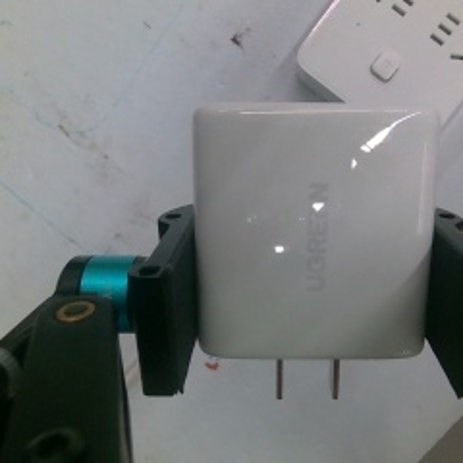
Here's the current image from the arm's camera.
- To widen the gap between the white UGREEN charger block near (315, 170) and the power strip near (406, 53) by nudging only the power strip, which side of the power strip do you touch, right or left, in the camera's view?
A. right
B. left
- B.
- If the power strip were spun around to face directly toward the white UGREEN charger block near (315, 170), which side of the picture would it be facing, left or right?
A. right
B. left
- B.
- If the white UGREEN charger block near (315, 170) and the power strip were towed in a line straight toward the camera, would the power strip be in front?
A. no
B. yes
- A.
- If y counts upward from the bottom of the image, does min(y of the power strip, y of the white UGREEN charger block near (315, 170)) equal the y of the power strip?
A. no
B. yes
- A.
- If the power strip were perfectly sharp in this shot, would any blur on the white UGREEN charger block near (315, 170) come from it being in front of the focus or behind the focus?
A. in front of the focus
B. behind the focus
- A.
